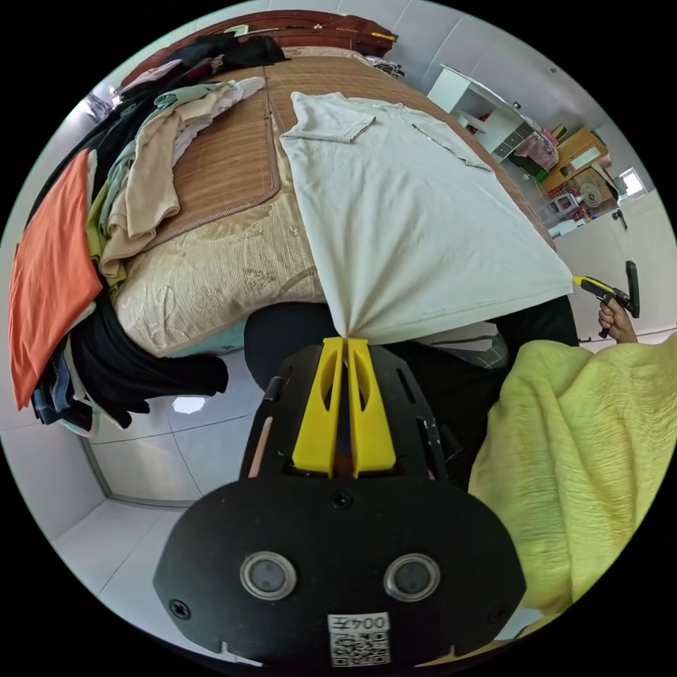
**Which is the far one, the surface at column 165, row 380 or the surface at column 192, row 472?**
The surface at column 192, row 472.

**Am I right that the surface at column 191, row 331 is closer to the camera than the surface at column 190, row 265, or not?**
No.

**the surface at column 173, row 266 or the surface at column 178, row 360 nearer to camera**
The surface at column 173, row 266.

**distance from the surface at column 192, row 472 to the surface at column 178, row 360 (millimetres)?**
764 mm.

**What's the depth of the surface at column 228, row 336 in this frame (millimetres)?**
287 mm.

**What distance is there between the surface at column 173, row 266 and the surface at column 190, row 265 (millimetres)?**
29 mm.

